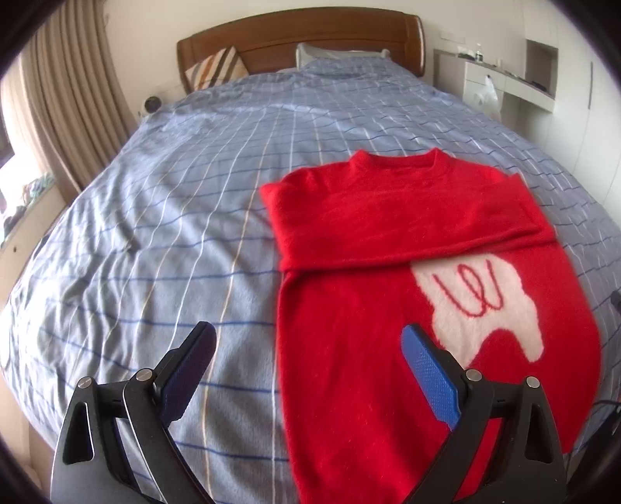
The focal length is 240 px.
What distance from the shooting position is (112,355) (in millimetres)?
165

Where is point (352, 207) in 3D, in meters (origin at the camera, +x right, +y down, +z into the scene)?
(0.048, -0.052, 0.248)

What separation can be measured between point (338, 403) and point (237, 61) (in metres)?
1.858

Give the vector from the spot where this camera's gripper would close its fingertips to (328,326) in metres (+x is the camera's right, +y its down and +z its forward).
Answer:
(0.016, 0.016, 0.038)

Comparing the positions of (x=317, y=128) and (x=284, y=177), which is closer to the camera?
(x=284, y=177)

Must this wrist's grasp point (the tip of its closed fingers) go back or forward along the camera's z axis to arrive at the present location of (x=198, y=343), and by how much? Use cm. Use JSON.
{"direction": "back", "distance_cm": 3.8}

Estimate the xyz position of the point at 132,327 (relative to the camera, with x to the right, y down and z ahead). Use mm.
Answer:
(-178, 71, 189)

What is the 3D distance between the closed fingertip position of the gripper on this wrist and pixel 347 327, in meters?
0.048

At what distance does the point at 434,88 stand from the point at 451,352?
1205mm

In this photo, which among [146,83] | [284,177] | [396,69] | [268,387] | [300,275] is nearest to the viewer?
[268,387]

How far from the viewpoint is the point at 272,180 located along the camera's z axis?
0.328 metres

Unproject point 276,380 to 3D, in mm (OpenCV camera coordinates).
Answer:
(-22, 86, 151)

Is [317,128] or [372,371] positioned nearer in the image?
[372,371]

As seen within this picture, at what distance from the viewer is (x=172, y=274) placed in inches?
8.98

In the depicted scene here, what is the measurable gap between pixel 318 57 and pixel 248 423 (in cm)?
166.7

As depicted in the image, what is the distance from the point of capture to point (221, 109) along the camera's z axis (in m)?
0.761

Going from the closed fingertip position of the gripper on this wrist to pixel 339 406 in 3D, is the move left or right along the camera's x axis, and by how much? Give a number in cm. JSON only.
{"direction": "right", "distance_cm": 2.1}

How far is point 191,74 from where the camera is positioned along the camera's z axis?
1.157 m

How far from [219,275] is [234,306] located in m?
0.042

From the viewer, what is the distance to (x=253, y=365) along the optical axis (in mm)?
159

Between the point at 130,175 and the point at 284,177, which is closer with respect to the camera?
the point at 284,177

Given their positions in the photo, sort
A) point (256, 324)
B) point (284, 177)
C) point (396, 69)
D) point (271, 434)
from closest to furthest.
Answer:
1. point (271, 434)
2. point (256, 324)
3. point (284, 177)
4. point (396, 69)

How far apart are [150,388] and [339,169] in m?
0.327

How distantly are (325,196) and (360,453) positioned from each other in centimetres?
25.8

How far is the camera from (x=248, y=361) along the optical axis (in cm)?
16.0

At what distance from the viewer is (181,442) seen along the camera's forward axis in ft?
0.382

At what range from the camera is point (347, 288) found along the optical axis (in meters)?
0.188
